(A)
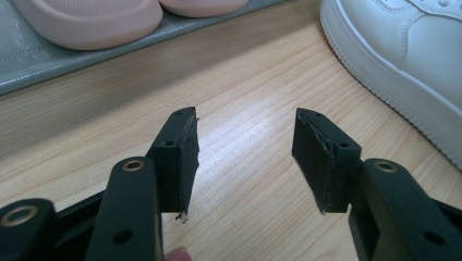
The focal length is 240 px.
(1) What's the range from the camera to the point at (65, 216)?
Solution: Around 63 millimeters.
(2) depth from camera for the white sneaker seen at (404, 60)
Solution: Around 195 millimeters.
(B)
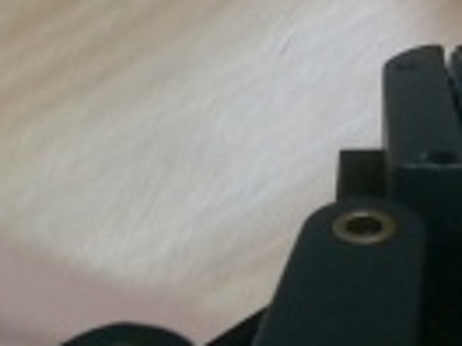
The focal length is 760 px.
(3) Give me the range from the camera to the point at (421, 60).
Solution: Around 115 millimeters.
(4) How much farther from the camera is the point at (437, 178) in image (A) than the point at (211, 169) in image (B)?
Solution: 40 millimeters.
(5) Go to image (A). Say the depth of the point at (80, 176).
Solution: Around 134 millimeters.
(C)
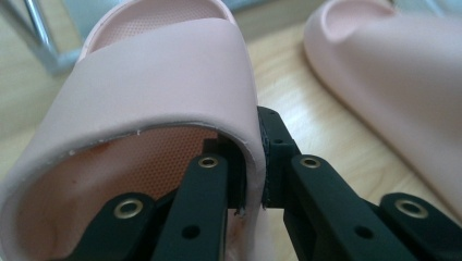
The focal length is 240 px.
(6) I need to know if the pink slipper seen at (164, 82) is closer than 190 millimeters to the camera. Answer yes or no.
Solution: Yes.
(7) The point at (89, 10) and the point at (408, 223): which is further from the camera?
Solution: The point at (89, 10).
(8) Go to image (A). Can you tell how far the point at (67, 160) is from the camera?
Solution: Around 137 millimeters.
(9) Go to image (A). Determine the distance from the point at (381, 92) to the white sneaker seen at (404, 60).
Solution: Around 33 millimeters.
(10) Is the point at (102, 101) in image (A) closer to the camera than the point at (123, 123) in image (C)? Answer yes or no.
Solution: No.
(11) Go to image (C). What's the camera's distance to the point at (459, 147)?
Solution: Around 148 millimeters.
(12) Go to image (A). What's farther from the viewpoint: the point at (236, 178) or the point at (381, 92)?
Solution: The point at (381, 92).
